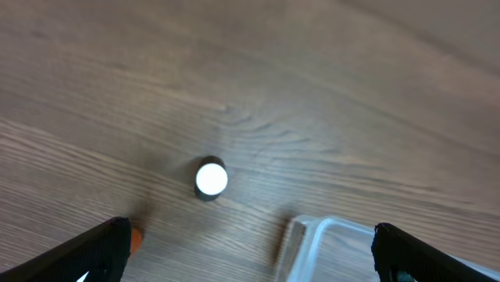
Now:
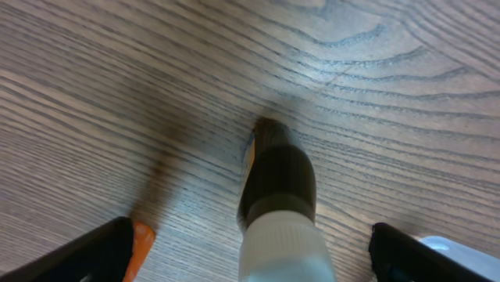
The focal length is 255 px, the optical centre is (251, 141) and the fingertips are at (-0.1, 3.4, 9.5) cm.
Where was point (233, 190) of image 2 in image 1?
[190, 200]
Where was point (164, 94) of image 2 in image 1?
[154, 150]
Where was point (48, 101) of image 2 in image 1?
[90, 158]
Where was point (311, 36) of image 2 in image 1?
[222, 121]
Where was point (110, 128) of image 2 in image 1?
[123, 170]
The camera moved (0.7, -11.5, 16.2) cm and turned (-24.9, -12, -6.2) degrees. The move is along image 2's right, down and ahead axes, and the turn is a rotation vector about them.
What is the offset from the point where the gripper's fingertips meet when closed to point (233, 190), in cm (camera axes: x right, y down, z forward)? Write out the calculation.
Match in image 1: (190, 200)
Lens distortion: small
Corrected for the turn = (190, 200) rotated by (24.9, 12, 6.2) degrees = (245, 83)
Shift in y = 83 − 190 = -107 px
Pixels from centre = 83 − 141 = -58 px
Depth = (focal length × move down − pixels from centre × move ahead) ÷ shift = (255 × (-11.5) − (-58) × 16.2) ÷ (-107) = (-2932.5 − (-939.6)) ÷ (-107) = -1992.9 ÷ (-107) = 18.6 cm
Right of the camera = (x − centre x) × depth ÷ focal length = (233 − 251) × 18.6 ÷ 255 = -1.3 cm
Down from the camera = (y − centre y) × depth ÷ focal length = (190 − 141) × 18.6 ÷ 255 = 3.6 cm
Offset = (right, down, depth) − fingertips = (-1.3, 3.6, 18.6) − (-0.1, 3.4, 9.5) = (-1.2, 0.2, 9.1) cm
Between the fingers? no
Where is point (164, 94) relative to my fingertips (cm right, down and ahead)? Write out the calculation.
Match in image 1: (154, 150)
Lens distortion: small
Corrected for the turn = (154, 150) rotated by (24.9, 12, 6.2) degrees = (212, 28)
Shift in y = 28 − 94 = -66 px
Pixels from centre = 28 − 141 = -113 px
Depth = (focal length × move down − pixels from centre × move ahead) ÷ shift = (255 × (-11.5) − (-113) × 16.2) ÷ (-66) = (-2932.5 − (-1830.6)) ÷ (-66) = -1101.9 ÷ (-66) = 16.7 cm
Right of the camera = (x − centre x) × depth ÷ focal length = (164 − 251) × 16.7 ÷ 255 = -5.7 cm
Down from the camera = (y − centre y) × depth ÷ focal length = (94 − 141) × 16.7 ÷ 255 = -3.1 cm
Offset = (right, down, depth) − fingertips = (-5.7, -3.1, 16.7) − (-0.1, 3.4, 9.5) = (-5.6, -6.5, 7.2) cm
Between the fingers? no
